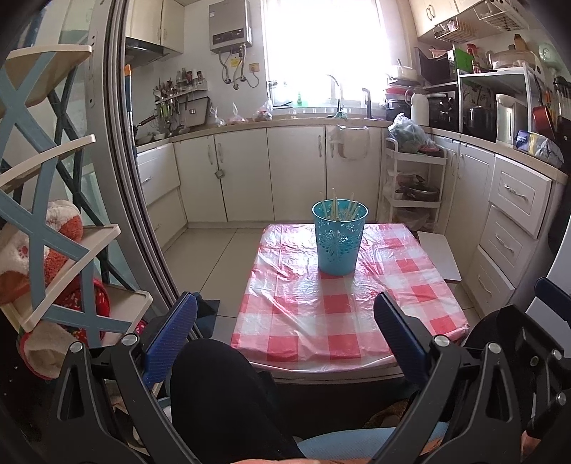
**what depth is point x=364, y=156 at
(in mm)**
1286

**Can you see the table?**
Yes

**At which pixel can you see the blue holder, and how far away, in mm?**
x=338, y=242, 473 millimetres

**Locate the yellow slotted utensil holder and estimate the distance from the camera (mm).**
No yellow slotted utensil holder in view

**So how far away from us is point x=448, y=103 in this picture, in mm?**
986

